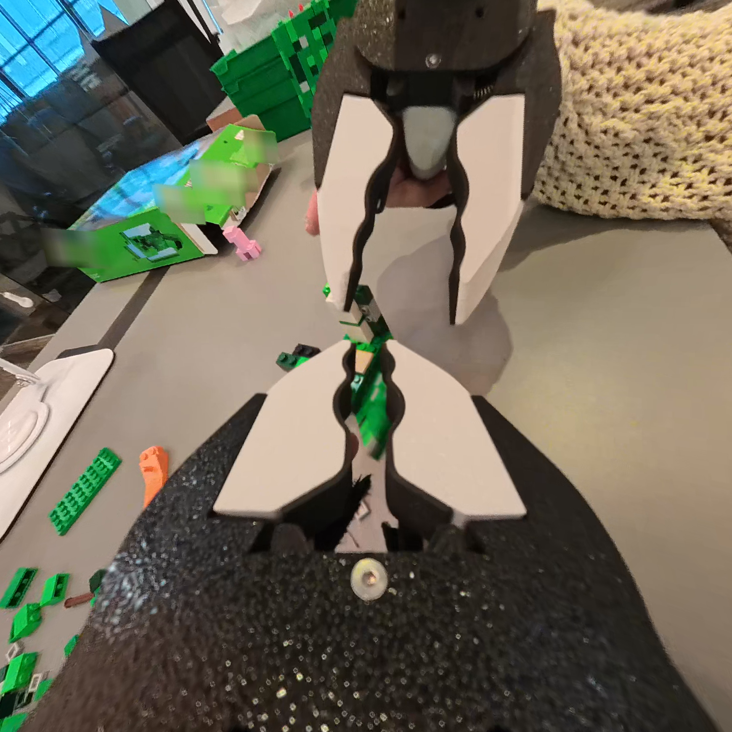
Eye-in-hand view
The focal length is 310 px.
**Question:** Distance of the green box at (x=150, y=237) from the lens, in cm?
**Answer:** approx. 41.7 cm

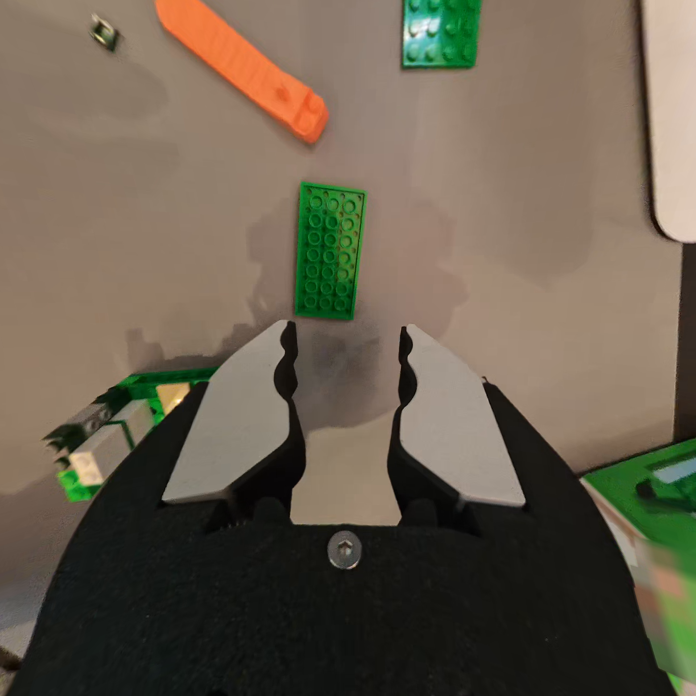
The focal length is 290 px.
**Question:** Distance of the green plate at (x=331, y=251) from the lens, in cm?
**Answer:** approx. 14.8 cm

